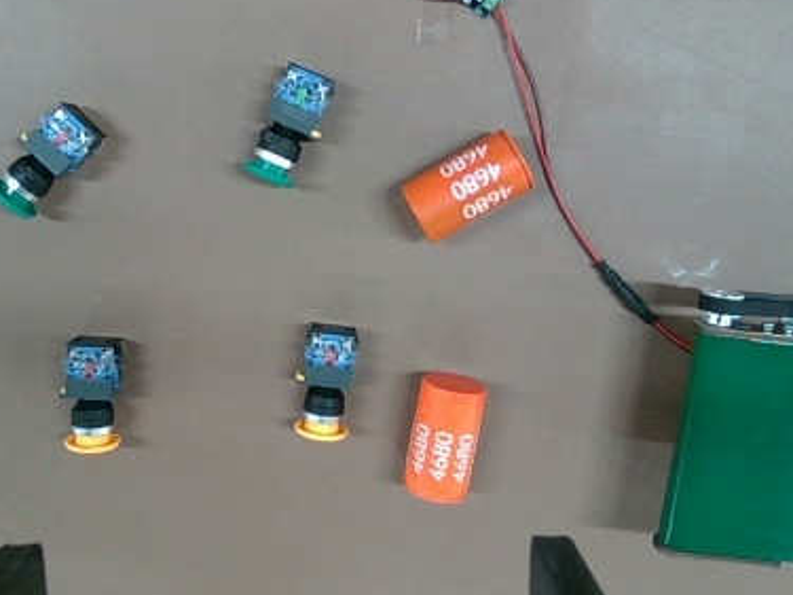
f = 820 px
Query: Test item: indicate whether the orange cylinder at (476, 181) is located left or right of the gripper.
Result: right
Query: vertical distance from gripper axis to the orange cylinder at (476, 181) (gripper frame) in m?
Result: The orange cylinder at (476, 181) is 0.073 meters up.
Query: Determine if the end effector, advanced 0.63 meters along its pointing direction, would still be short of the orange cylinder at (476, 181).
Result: no
